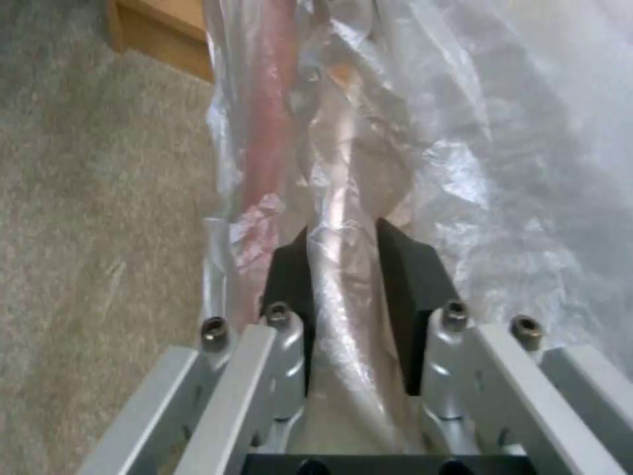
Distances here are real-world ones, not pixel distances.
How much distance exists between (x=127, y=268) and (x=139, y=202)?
0.079 meters

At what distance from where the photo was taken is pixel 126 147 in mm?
513

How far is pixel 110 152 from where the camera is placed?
1.682ft

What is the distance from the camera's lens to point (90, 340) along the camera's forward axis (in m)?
0.481

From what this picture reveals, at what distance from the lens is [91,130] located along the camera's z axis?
20.17 inches

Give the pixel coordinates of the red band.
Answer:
(267, 125)

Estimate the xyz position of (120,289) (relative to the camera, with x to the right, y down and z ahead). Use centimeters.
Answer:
(-29.9, 6.1, 49.1)

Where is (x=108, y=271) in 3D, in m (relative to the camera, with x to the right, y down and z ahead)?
(-0.321, 0.041, 0.496)

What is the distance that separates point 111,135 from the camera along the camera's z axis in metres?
0.514

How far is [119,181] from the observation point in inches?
20.13

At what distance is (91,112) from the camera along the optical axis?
1.680 feet

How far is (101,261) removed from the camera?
498mm
